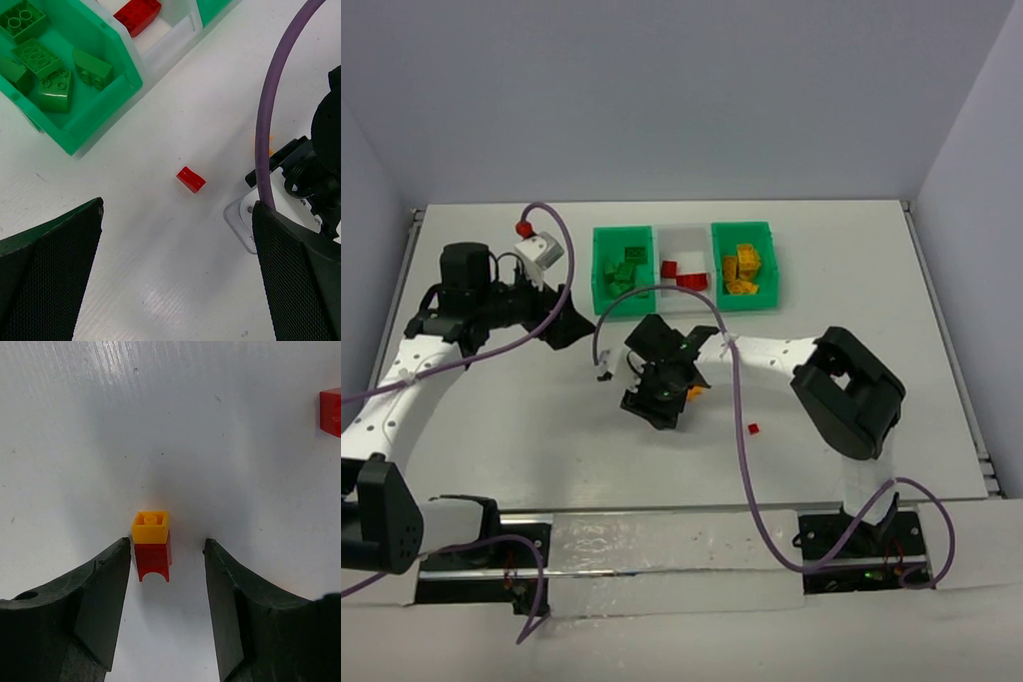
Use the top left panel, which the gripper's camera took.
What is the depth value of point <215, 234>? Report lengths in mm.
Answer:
340 mm
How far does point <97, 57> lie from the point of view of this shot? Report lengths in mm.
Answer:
336 mm
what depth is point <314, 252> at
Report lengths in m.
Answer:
0.077 m
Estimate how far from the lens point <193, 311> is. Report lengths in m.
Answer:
0.315 m
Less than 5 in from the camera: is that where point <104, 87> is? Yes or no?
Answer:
No
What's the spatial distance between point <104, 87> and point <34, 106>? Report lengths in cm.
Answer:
10.1 cm
